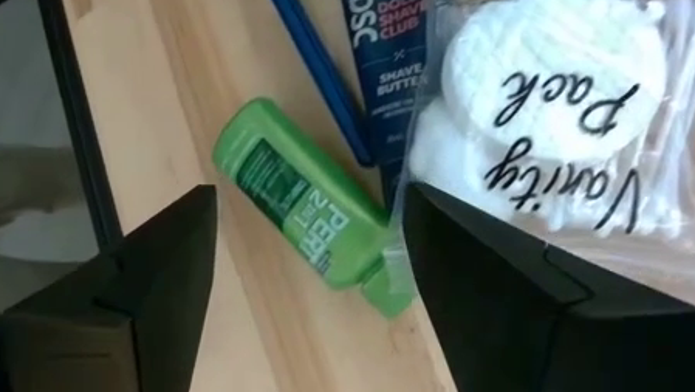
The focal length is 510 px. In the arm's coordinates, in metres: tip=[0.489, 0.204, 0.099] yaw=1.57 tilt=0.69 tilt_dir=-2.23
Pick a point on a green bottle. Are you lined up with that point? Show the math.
Green bottle: at (325, 214)
Where the gripper would land if lowered vertically: (444, 184)
Error right in the picture ~ -0.036 m
Error up in the picture ~ -0.012 m
Picture right, in the arm's axes = (cos(yaw), sin(yaw)) = (cos(1.57), sin(1.57)) = (0.001, 1.000)
Picture up, in the arm's axes = (-sin(yaw), cos(yaw)) = (-1.000, 0.001)
Move = error right * picture right + error up * picture up = -0.036 * (0.001, 1.000) + (-0.012) * (-1.000, 0.001) = (0.012, -0.036) m
Target = tip + move = (0.489, 0.204) + (0.012, -0.036) = (0.501, 0.168) m
Distance to move = sqrt(0.012**2 + (-0.036)**2) = 0.038 m
Lined up (within 0.02 m)? 0.038 >= 0.02, so no
